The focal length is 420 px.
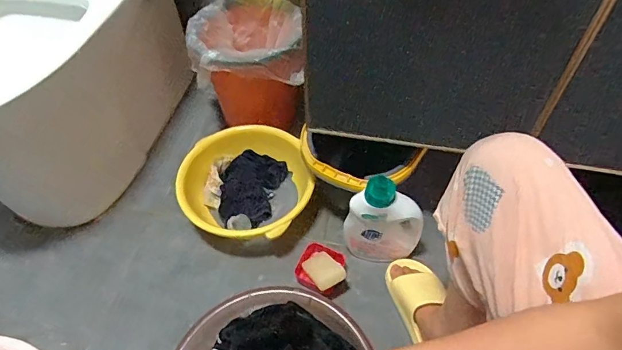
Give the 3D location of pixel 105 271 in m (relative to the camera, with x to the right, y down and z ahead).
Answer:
(-0.444, 0.208, 0.904)

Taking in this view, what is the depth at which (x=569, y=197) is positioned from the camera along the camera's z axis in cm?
44.4

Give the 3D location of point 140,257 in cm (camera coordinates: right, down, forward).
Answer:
(-37.3, 18.0, 91.2)

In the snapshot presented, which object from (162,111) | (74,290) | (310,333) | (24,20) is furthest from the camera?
(162,111)

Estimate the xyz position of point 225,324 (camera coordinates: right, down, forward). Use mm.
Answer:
(-151, 262, 734)

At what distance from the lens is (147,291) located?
87.4cm

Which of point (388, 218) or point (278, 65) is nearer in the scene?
point (388, 218)

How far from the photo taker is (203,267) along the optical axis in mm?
880

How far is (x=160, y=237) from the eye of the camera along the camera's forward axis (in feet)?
3.06

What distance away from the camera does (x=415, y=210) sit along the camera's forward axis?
76.5cm

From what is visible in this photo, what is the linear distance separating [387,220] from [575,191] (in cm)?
35.8

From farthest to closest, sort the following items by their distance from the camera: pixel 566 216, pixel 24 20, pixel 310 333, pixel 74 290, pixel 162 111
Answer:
pixel 162 111 > pixel 74 290 > pixel 24 20 > pixel 310 333 > pixel 566 216

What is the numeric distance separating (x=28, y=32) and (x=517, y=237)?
2.986ft

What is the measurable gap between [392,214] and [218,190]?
16.47 inches

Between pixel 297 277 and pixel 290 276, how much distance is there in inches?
1.18

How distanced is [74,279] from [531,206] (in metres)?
0.89

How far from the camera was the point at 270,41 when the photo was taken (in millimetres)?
1022

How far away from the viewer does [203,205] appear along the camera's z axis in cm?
94.7

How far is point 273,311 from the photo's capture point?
2.386 feet

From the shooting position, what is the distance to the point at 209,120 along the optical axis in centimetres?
112.8

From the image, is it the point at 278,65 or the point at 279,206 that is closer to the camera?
the point at 278,65

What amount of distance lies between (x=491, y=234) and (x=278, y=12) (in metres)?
0.74

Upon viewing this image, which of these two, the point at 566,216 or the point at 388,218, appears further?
the point at 388,218
